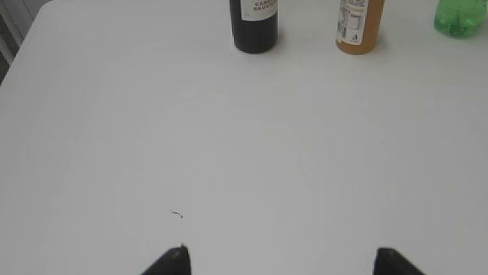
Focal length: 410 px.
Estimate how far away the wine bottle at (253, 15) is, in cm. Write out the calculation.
True size ≈ 5.8 cm
Edge pixels: (230, 15), (277, 15)
Size in the image = 277 − 230 = 47 px
Depth = focal length × true size ÷ size in the image = 410 × 5.8 ÷ 47 = 50.6 cm
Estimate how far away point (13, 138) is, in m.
0.444
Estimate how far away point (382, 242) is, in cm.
36.9
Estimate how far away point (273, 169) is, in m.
0.423
